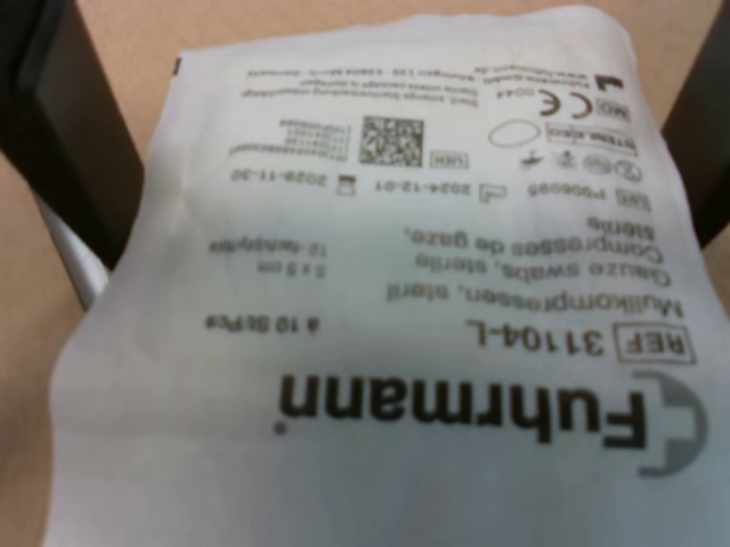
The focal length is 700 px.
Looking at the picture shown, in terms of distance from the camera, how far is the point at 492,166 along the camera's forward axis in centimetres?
8.9

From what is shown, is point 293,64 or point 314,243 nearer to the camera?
point 314,243

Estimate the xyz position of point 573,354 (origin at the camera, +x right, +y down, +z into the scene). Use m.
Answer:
(0.021, 0.008, 0.072)

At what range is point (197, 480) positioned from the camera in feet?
0.227

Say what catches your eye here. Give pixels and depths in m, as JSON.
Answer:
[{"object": "flat white printed cotton packet", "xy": [387, 318], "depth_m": 0.074}]

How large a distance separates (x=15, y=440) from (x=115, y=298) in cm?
3.1

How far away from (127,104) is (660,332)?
0.119 m

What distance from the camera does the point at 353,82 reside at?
0.098 meters

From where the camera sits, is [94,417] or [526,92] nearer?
[94,417]

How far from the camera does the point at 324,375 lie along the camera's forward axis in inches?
2.80

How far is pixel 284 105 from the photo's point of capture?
9.5 centimetres

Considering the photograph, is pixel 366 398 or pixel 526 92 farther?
pixel 526 92

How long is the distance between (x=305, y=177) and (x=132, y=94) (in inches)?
3.24

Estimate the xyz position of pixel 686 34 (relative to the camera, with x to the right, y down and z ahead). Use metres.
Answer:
(0.073, -0.054, 0.163)

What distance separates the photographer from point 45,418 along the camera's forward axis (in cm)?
9.7

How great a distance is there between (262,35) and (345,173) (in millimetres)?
94

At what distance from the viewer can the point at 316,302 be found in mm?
75

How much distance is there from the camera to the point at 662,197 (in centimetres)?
8.8
